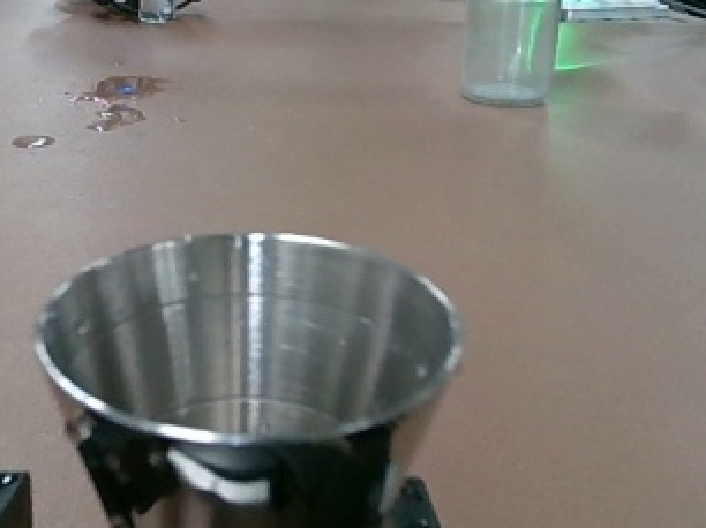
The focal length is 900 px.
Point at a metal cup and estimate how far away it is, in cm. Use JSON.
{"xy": [250, 379], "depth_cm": 11.6}
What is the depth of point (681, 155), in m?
0.575
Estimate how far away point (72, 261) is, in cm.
39.6
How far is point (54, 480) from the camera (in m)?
0.251
